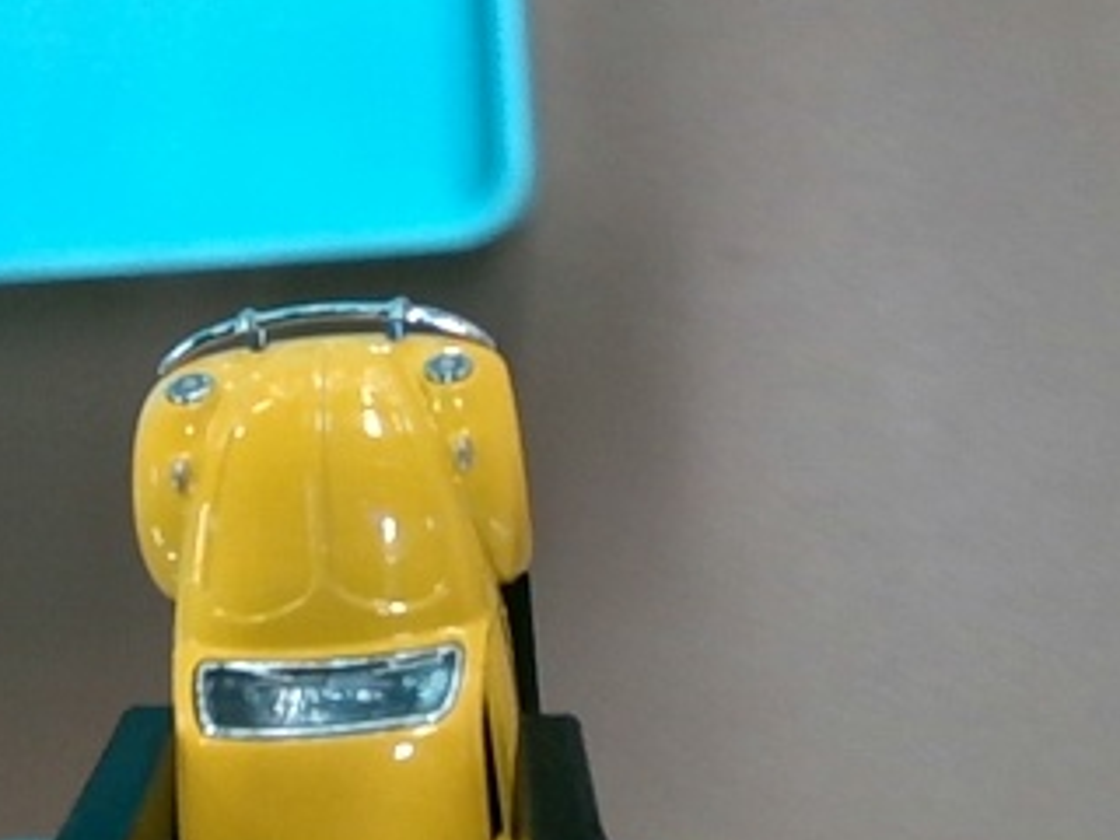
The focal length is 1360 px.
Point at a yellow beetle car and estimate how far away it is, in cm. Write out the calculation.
Position in the image: (334, 526)
Opposite edges: (178, 722), (516, 688)
Span in the image = √((516 - 178)² + (722 - 688)²) = 340 px
Actual span ≈ 3.7 cm
Distance = focal length · actual span / span in the image = 1360 · 3.7 / 340 = 14.8 cm
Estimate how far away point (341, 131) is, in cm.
34.0
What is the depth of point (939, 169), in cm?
31.5
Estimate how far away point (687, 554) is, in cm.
32.5
